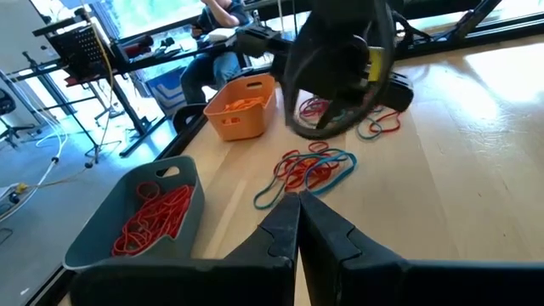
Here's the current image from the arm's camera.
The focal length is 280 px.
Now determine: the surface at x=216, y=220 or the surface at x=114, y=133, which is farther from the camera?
The surface at x=114, y=133

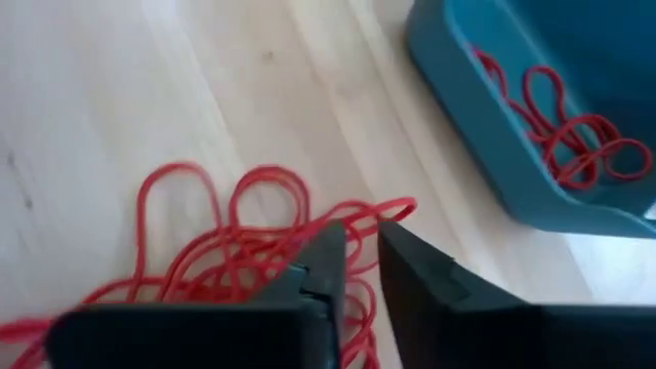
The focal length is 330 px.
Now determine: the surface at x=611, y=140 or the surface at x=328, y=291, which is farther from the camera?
The surface at x=611, y=140

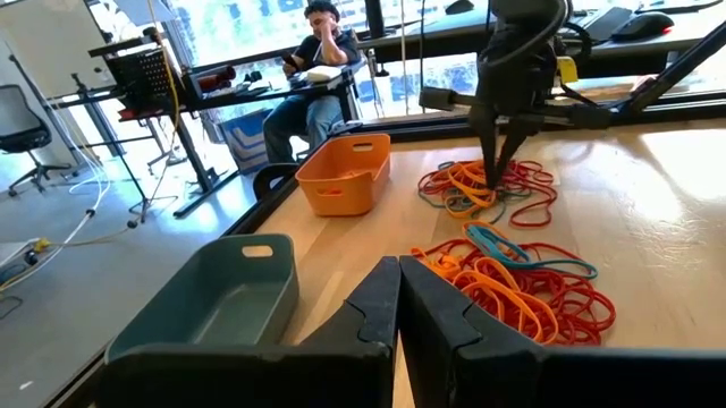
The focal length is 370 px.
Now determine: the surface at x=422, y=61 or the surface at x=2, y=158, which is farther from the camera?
The surface at x=2, y=158

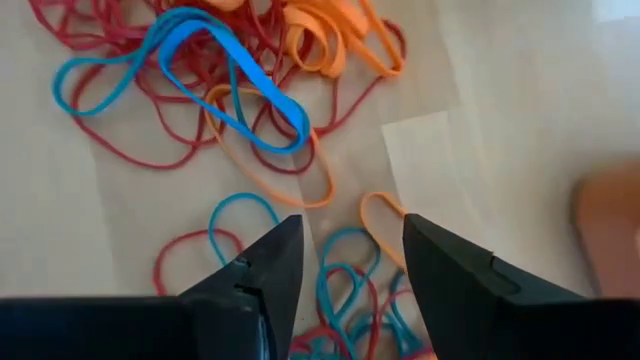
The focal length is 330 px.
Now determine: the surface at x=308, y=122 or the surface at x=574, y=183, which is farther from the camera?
The surface at x=574, y=183

